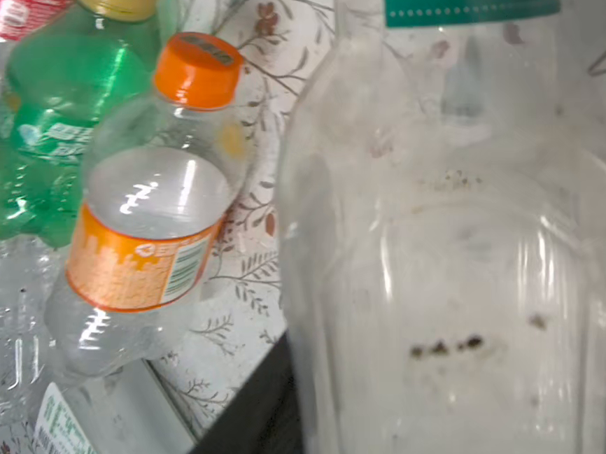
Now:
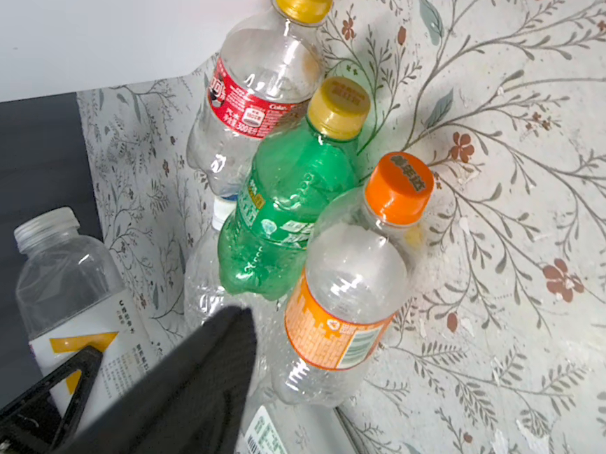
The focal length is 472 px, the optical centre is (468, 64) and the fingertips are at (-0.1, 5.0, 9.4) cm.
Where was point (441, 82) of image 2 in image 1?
out of view
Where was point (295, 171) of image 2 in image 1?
[62, 61]
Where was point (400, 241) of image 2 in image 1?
[206, 131]
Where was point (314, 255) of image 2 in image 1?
[97, 167]
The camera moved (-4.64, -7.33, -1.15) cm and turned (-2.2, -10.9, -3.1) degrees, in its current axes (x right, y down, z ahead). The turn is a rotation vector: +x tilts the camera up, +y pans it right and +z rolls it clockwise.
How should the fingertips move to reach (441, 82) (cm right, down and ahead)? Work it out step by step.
Match in image 1: out of view, so can't triangulate
Estimated depth ~ 25.2 cm
Right of the camera = (x - centre x) * depth / focal length = (441 - 468) * 25.2 / 472 = -1.4 cm
Down from the camera = (y - centre y) * depth / focal length = (82 - 64) * 25.2 / 472 = 1.0 cm
From the fingertips = (right, down, depth) - fingertips = (-1.4, 1.0, 25.2) - (-0.1, 5.0, 9.4) = (-1.3, -4.0, 15.8) cm
Would closing now pinch that exact spot? no
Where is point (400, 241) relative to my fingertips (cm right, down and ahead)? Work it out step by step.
Match in image 1: (206, 131)
Lens distortion: small
Without the rotation = (206, 131) rotated by (2.2, 10.9, 3.1) degrees = (312, 97)
Parallax in y = 97 - 241 = -144 px
Pixels from centre = 97 - 64 = 33 px
Depth = (focal length * move down - pixels from centre * move ahead) / parallax = (472 * (-7.33) - 33 * (-1.15)) / (-144) = (-3459.76 - (-37.95)) / (-144) = -3421.81 / (-144) = 23.8 cm
Right of the camera ~ -3.4 cm
Down from the camera ~ 8.4 cm
From the fingertips = (right, down, depth) - fingertips = (-3.4, 8.4, 23.8) - (-0.1, 5.0, 9.4) = (-3.3, 3.4, 14.4) cm
Would closing now pinch that exact spot? no
